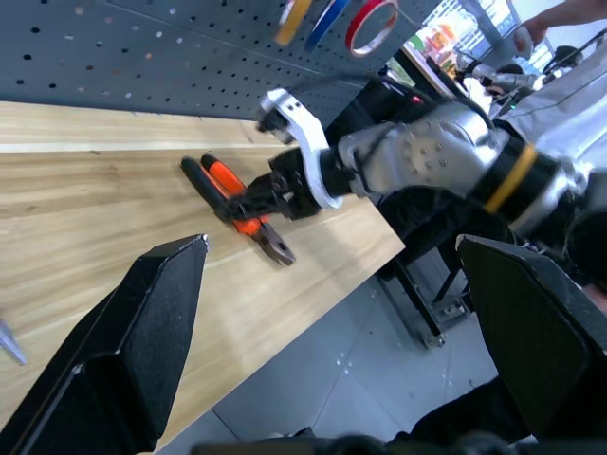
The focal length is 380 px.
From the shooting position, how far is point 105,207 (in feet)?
1.024

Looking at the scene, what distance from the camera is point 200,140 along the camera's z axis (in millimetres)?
449

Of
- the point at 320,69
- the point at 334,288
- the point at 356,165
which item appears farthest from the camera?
the point at 320,69

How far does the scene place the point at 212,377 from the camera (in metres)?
0.284

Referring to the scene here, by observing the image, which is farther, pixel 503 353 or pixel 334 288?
pixel 334 288

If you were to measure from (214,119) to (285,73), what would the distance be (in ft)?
0.414

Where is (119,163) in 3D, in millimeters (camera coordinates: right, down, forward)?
(-168, -59, 343)

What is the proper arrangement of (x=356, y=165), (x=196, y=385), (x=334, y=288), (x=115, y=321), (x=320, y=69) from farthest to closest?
(x=320, y=69) > (x=334, y=288) > (x=356, y=165) > (x=196, y=385) > (x=115, y=321)

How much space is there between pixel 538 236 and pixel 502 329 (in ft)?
0.864

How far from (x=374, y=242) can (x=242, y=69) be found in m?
0.320

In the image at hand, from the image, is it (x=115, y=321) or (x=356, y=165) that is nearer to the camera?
(x=115, y=321)

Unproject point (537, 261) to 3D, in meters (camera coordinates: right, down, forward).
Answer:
(0.050, 0.007, 0.079)

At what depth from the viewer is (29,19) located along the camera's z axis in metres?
0.269

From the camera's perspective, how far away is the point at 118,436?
0.065m

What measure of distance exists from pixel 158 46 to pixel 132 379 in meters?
0.375

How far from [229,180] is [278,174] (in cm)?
7.9

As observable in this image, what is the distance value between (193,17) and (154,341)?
373 mm

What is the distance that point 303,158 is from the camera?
0.348m

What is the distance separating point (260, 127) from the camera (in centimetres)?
35.8

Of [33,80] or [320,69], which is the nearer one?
[33,80]

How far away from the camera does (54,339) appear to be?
0.765 feet

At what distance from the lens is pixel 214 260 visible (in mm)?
355

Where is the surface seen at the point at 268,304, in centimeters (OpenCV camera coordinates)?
(-3.3, 7.4, 36.3)
